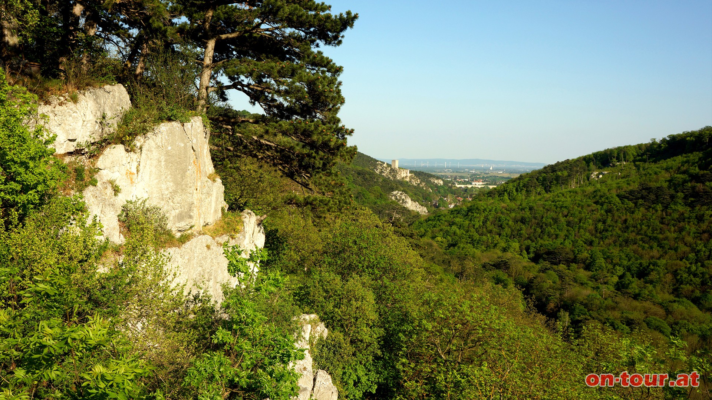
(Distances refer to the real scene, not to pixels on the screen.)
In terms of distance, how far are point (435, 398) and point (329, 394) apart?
176 inches

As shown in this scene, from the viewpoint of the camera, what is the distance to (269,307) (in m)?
13.4

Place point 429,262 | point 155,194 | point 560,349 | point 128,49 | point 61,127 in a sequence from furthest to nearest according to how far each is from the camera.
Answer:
point 429,262
point 560,349
point 128,49
point 155,194
point 61,127

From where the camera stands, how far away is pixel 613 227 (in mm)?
71625

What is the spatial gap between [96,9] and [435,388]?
62.9ft

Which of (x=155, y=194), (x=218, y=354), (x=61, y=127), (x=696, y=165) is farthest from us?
(x=696, y=165)

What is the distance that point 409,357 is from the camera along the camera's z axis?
18109mm

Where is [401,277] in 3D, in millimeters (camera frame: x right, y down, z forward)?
(3314, 5648, 25453)

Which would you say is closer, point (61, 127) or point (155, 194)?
point (61, 127)

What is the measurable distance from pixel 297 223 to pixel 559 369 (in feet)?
53.3

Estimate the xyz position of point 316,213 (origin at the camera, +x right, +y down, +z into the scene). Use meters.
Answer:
(-1.94, 0.64, 17.14)

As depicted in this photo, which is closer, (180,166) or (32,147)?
(32,147)

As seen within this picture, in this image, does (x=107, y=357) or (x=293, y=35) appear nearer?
(x=107, y=357)

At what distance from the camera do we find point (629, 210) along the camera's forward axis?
73.2 m

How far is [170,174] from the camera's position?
12.1 meters

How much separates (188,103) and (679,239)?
264 ft

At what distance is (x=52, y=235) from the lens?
855cm

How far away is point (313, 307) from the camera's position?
19.1 meters

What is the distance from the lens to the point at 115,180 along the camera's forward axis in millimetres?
10781

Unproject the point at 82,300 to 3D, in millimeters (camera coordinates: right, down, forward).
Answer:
(-5605, 2074, 7219)

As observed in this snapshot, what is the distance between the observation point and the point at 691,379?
9531 millimetres

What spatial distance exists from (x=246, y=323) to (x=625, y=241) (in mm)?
80440

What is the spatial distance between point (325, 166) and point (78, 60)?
967 cm
